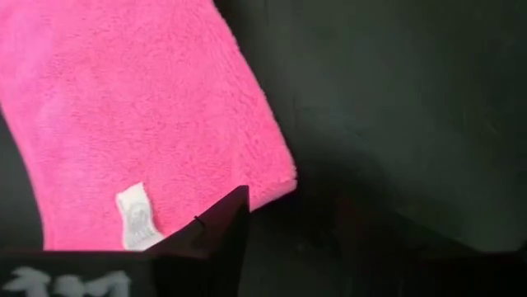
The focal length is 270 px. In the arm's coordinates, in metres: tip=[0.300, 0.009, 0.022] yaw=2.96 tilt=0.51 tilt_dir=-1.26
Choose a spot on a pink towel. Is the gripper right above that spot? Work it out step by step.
Pink towel: at (136, 107)
Going straight down, the gripper lands at: (299, 190)
Gap right in the picture: about -0.092 m
Gap up in the picture: about 0.046 m
Picture right, in the arm's axes = (cos(yaw), sin(yaw)) = (cos(2.96), sin(2.96)) = (-0.984, 0.181)
Picture up, in the arm's axes = (-sin(yaw), cos(yaw)) = (-0.181, -0.984)
Move = gap right * picture right + gap up * picture up = -0.092 * (-0.984, 0.181) + 0.046 * (-0.181, -0.984) = (0.082, -0.062) m
New position = tip + move = (0.300, 0.009) + (0.082, -0.062) = (0.382, -0.053) m
Length of the move = sqrt(0.082^2 + (-0.062)^2) = 0.103 m
Lined up (within 0.02 m)? 0.103 >= 0.02, so no
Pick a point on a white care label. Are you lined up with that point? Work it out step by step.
White care label: at (142, 235)
Going straight down, the gripper lands at: (299, 190)
Gap right in the picture: about -0.087 m
Gap up in the picture: about -0.026 m
Picture right, in the arm's axes = (cos(yaw), sin(yaw)) = (cos(2.96), sin(2.96)) = (-0.984, 0.181)
Picture up, in the arm's axes = (-sin(yaw), cos(yaw)) = (-0.181, -0.984)
Move = gap right * picture right + gap up * picture up = -0.087 * (-0.984, 0.181) + (-0.026) * (-0.181, -0.984) = (0.090, 0.010) m
New position = tip + move = (0.300, 0.009) + (0.090, 0.010) = (0.390, 0.019) m
Length of the move = sqrt(0.090^2 + 0.010^2) = 0.091 m
Lined up (within 0.02 m)? 0.091 >= 0.02, so no
